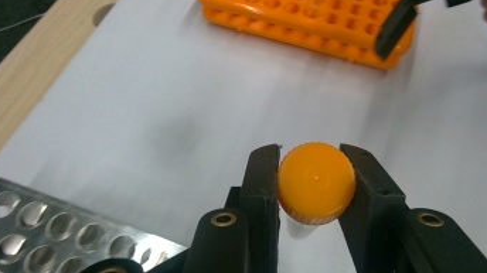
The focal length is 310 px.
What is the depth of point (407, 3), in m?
0.214
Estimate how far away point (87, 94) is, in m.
0.338
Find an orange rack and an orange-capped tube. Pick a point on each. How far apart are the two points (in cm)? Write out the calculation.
Orange rack: pixel (324, 16), depth ≈ 33.2 cm
Orange-capped tube: pixel (316, 174), depth ≈ 7.9 cm
Gap in the image plane ≈ 15.6 cm
Depth gap = 33.2 − 7.9 = 25.3 cm
Total distance = √(gap in the image plane² + depth gap²) = √(15.6² + 25.3²) = 29.7 cm
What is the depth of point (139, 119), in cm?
32.8
